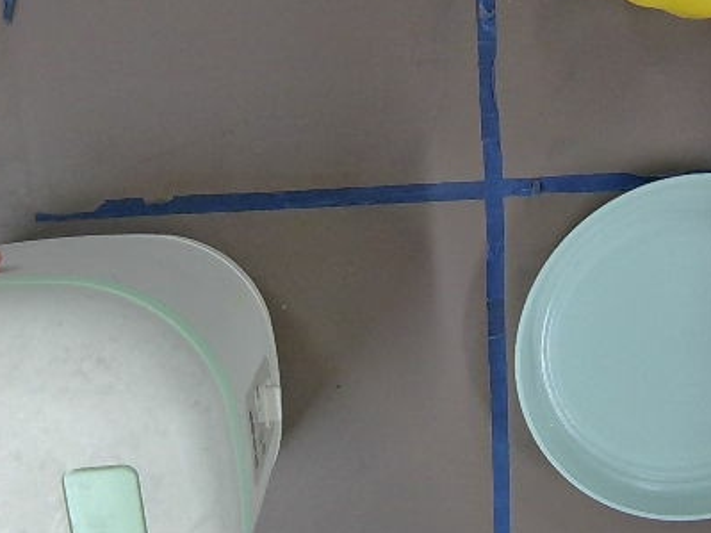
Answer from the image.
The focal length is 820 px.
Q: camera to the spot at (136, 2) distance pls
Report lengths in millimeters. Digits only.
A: 442
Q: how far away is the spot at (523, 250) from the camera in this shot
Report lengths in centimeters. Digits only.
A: 45.4
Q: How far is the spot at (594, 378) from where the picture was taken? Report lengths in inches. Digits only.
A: 17.9
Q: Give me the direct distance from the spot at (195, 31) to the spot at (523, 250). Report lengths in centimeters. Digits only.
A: 20.9
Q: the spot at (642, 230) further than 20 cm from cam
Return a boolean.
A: True
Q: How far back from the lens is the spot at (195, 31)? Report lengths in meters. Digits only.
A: 0.443
